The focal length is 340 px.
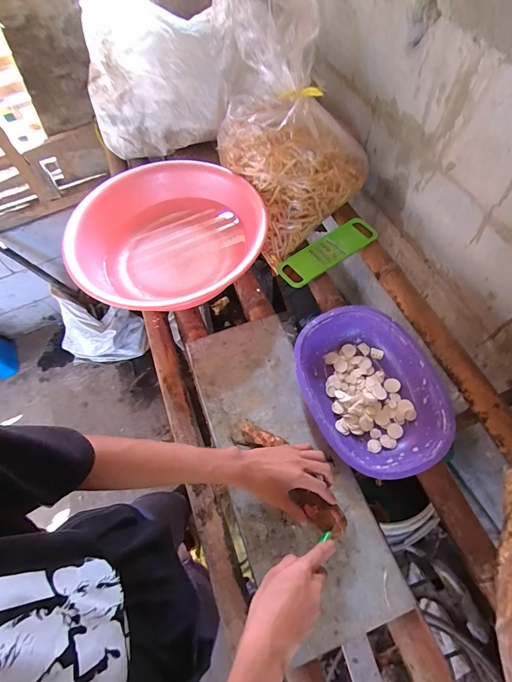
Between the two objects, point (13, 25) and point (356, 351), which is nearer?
point (356, 351)

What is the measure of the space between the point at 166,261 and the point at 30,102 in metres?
0.850

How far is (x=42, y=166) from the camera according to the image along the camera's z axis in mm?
1260

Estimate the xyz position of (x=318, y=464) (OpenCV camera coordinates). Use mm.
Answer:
(92, 184, 508)

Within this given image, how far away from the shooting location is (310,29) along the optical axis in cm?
72.8

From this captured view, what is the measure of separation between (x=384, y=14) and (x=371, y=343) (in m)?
0.668

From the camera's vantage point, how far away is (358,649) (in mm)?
768

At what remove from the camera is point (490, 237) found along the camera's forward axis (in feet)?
2.080

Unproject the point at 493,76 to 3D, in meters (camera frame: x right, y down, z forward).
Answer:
(0.368, -0.411, 0.531)

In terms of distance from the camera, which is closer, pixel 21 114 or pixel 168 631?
pixel 168 631

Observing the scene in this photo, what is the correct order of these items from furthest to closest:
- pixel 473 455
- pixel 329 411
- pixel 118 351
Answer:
pixel 118 351
pixel 473 455
pixel 329 411

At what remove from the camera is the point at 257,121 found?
0.716 metres

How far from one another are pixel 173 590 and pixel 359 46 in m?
1.144

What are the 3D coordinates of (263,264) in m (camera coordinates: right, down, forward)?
(0.025, -0.253, 1.136)

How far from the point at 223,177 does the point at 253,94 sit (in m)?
0.220

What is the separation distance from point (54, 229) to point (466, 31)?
4.732 feet

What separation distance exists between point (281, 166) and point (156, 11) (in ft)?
1.985

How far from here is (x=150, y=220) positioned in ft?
2.767

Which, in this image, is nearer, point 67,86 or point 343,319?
point 343,319

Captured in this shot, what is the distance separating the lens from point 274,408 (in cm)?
62.9

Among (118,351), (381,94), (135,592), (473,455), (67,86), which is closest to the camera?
(135,592)

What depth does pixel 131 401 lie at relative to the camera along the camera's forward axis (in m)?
1.571

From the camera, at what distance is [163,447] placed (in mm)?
465
